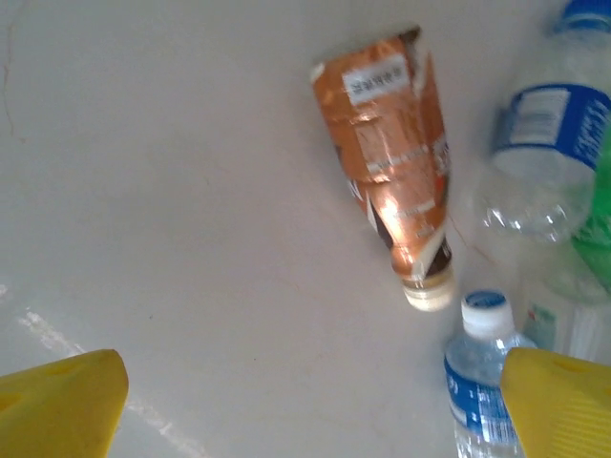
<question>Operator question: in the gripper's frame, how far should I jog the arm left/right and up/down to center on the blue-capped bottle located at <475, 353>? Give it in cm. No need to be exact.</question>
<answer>right by 11 cm and down by 11 cm</answer>
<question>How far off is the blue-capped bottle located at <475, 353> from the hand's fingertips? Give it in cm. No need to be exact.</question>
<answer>around 19 cm</answer>
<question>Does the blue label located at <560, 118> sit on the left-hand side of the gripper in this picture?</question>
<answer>no</answer>
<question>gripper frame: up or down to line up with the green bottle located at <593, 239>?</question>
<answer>down</answer>
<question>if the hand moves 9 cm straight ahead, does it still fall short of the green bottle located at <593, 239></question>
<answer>yes</answer>
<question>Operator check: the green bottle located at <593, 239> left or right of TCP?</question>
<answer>right</answer>
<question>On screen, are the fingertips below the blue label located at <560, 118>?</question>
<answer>yes</answer>
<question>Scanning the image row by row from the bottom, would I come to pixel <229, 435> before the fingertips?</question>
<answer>yes</answer>
